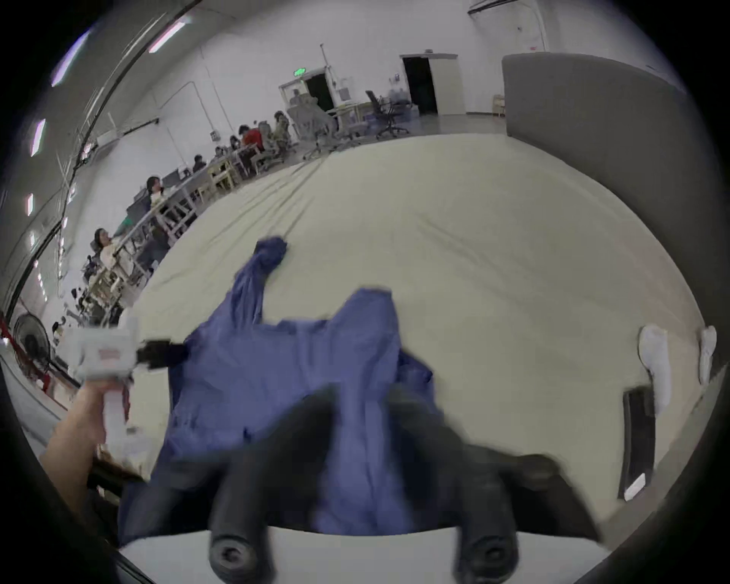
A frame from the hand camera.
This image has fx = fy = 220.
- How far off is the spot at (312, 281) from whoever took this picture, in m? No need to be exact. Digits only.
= 0.37
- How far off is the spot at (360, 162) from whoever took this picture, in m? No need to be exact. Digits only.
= 0.78
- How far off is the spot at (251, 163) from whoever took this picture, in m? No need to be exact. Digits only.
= 3.80
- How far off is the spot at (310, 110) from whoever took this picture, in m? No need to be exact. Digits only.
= 2.53
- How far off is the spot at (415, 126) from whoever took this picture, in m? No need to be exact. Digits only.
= 3.83
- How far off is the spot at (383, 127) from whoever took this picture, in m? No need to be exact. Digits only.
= 3.36
